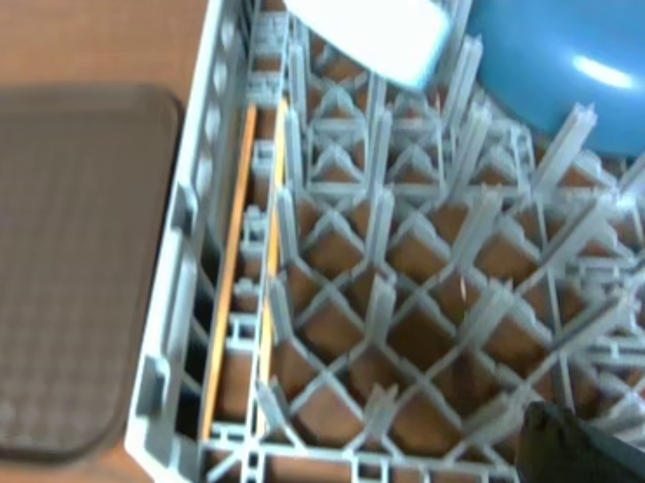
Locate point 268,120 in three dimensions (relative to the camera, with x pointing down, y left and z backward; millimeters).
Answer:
(-93, 42, -434)

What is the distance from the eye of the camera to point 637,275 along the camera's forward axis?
362 mm

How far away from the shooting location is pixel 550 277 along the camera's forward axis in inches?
14.22

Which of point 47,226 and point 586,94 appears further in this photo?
point 47,226

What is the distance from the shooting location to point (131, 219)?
40.0 centimetres

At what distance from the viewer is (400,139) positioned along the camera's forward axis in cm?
40.7

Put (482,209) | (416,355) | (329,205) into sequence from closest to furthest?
1. (482,209)
2. (416,355)
3. (329,205)

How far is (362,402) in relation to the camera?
0.34 meters

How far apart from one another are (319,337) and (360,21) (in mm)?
192

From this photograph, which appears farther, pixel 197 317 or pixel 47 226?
pixel 47 226

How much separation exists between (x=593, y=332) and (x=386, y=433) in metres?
0.13

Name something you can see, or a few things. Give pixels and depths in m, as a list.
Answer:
- small white bowl (365,7): 0.342 m
- wooden chopsticks (230,264): 0.362 m
- grey dishwasher rack (188,247): 0.300 m
- large dark blue dish (623,39): 0.347 m

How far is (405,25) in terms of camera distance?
0.35m

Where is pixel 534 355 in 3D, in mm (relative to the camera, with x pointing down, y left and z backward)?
(66, -121, -351)

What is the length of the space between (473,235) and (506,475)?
12.9 centimetres

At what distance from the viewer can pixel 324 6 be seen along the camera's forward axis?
343 millimetres

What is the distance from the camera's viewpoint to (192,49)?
479 mm

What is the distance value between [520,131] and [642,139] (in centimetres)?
7.4
